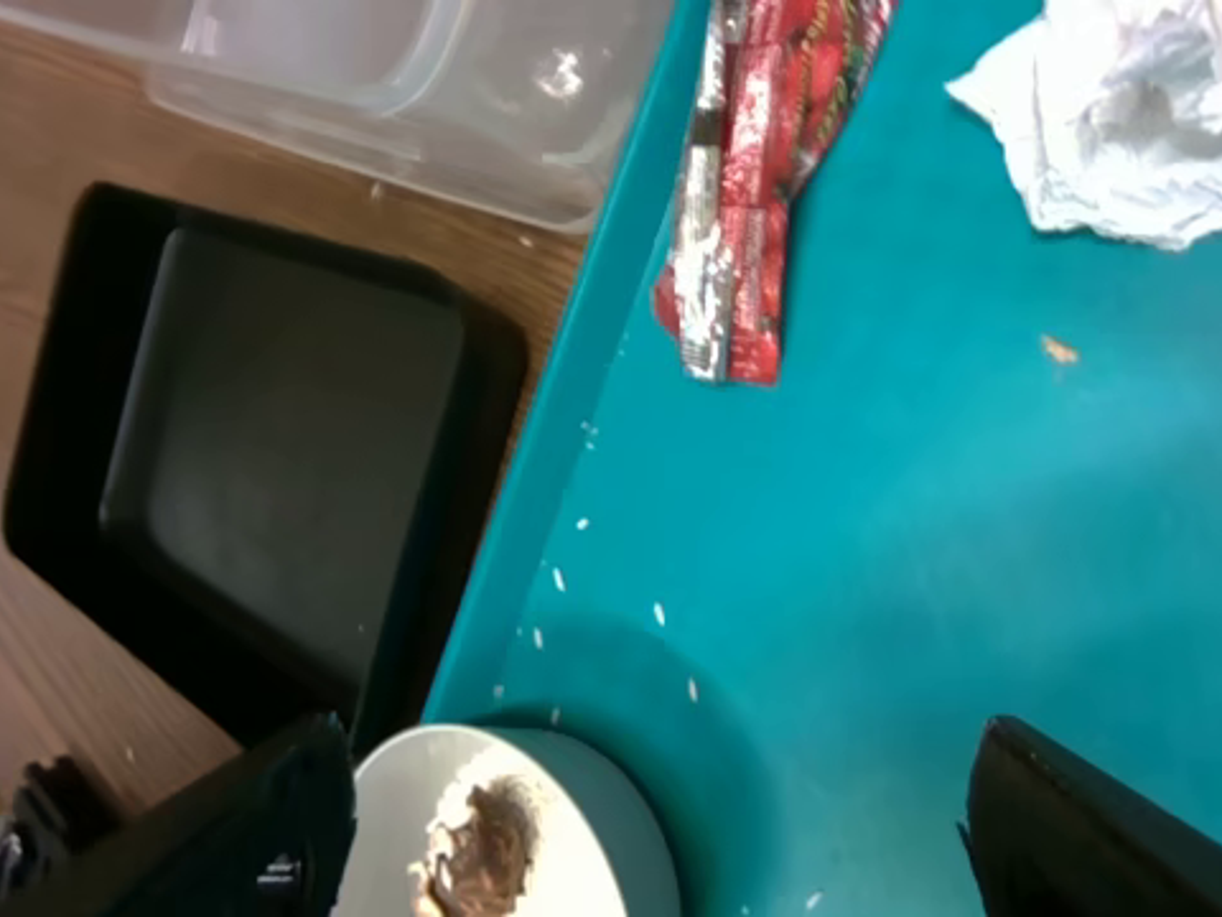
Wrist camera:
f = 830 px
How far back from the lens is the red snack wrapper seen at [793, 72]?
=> The red snack wrapper seen at [793, 72] sits about 225 mm away.
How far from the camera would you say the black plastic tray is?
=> Estimated at 370 mm.
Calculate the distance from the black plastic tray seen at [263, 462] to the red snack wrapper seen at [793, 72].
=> That's roughly 280 mm.
